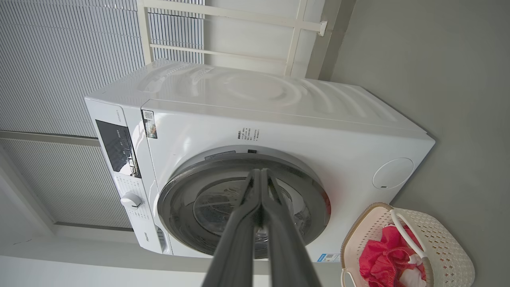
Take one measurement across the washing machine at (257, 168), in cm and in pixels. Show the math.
True size: about 75.0 cm
Edges: (102, 148), (400, 188)
Size in pixels = sqrt((400 - 102)^2 + (188 - 148)^2) = 301 px
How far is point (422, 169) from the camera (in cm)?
47.5
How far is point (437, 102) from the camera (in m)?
0.449
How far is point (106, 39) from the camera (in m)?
1.119
